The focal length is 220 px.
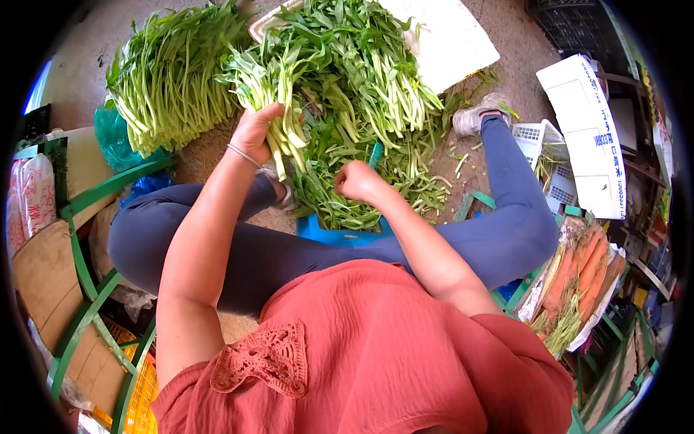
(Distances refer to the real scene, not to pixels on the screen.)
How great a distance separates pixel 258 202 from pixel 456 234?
15.55 inches

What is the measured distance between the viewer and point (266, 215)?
0.619 meters

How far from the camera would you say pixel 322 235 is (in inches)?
20.01

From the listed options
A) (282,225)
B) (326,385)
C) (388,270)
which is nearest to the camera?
(326,385)

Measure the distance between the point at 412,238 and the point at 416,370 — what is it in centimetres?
21.8

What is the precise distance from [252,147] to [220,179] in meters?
0.061

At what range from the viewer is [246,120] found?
25.7cm

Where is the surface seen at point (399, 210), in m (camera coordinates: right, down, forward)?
(0.078, -0.025, 0.333)

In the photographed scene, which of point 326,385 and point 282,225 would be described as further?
point 282,225

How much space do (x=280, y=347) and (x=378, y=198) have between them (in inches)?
10.05

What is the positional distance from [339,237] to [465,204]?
0.443 m

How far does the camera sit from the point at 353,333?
20.8 centimetres

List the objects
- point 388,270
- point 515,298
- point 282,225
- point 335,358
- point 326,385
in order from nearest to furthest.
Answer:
point 326,385 → point 335,358 → point 388,270 → point 515,298 → point 282,225

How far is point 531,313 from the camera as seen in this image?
0.355m

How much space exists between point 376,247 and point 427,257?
4.60 inches

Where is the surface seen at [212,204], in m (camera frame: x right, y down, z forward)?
(-0.159, -0.026, 0.224)

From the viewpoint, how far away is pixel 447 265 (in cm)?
30.6

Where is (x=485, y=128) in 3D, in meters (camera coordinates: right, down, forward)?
(0.365, -0.264, 0.470)

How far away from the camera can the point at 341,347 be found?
19.0 cm

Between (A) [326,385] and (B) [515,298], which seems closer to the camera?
(A) [326,385]

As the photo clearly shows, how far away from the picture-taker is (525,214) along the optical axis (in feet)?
1.016

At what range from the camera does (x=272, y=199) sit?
484 millimetres

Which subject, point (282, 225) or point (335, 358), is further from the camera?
point (282, 225)
